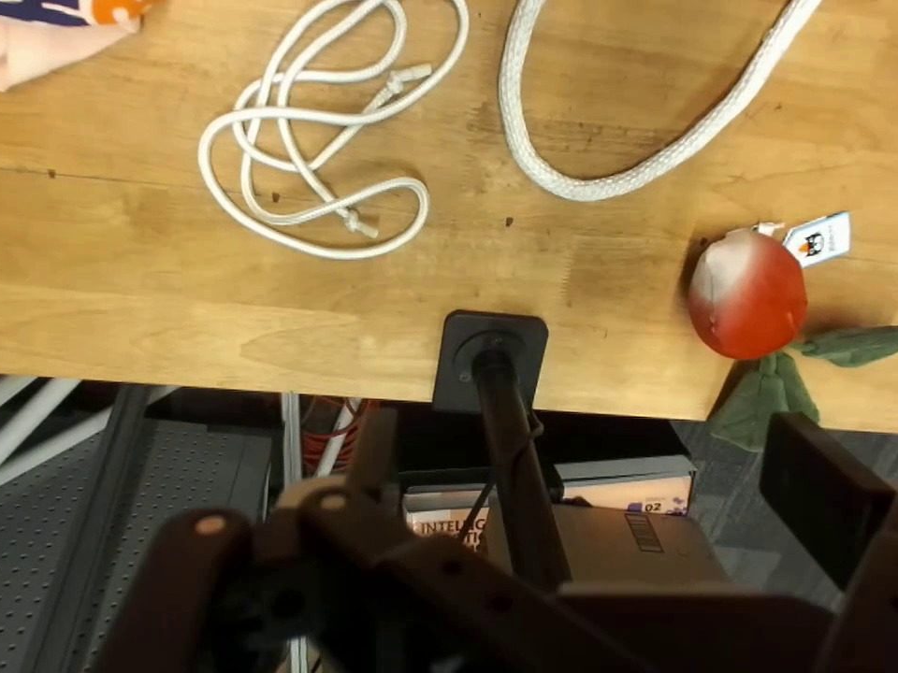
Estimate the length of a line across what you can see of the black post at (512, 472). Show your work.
Actual size ≈ 2.7 cm
Endpoints: (493, 477), (539, 465)
Size in the image = √((539 - 493)² + (477 - 465)²) = 48 px
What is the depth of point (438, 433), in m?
1.141
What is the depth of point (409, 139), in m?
0.433
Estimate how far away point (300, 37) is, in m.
0.399
